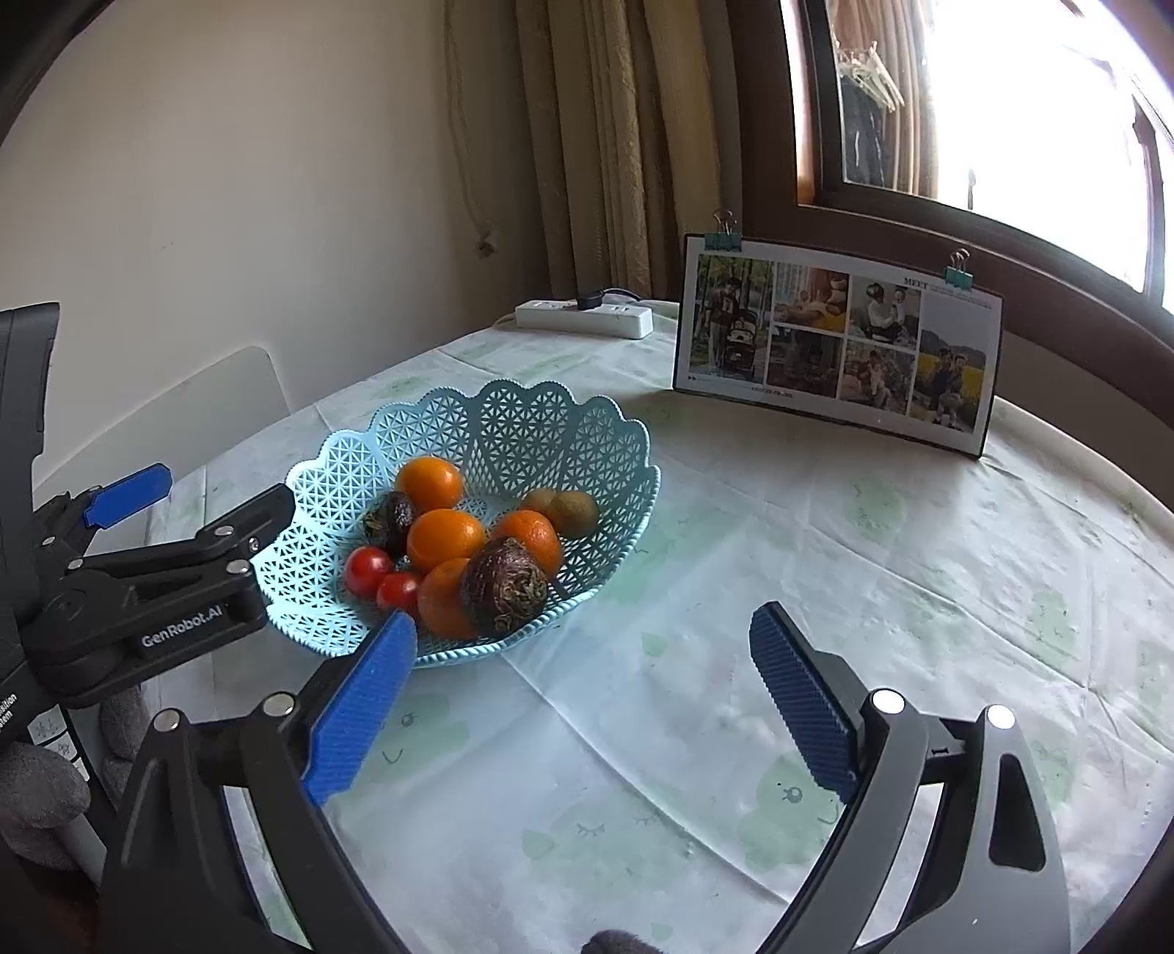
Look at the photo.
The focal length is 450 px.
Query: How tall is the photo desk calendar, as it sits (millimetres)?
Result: 124 mm
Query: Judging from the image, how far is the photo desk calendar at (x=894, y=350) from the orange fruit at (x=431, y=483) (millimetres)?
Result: 365 mm
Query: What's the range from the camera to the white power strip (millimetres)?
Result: 511 mm
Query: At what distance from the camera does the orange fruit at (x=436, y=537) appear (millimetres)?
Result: 216 mm
